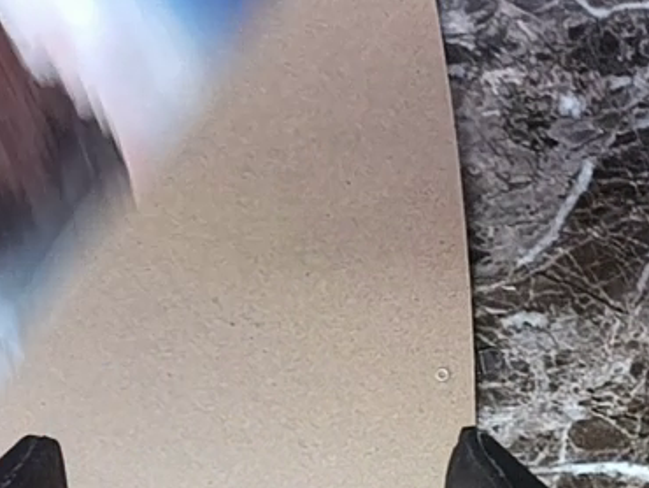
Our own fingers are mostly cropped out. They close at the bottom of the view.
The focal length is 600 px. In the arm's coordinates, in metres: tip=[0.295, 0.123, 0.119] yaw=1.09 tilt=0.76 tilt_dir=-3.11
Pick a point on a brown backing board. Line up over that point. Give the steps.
Brown backing board: pixel (248, 374)
Spot straight below the gripper: (394, 378)
Error right in the image ≈ -0.055 m
Error up in the image ≈ 0.000 m
Image right, in the arm's axes = (cos(yaw), sin(yaw)) = (cos(1.09), sin(1.09)) = (0.462, 0.887)
Image up, in the arm's axes = (-sin(yaw), cos(yaw)) = (-0.887, 0.462)
Move = error right * image right + error up * image up = -0.055 * (0.462, 0.887) + 0.000 * (-0.887, 0.462) = (-0.025, -0.049) m
Target = tip + move = (0.295, 0.123) + (-0.025, -0.049) = (0.270, 0.074) m
Distance to move = sqrt((-0.025)^2 + (-0.049)^2) = 0.055 m
Lined up before the move (within 0.02 m)? 0.055 >= 0.02, so no
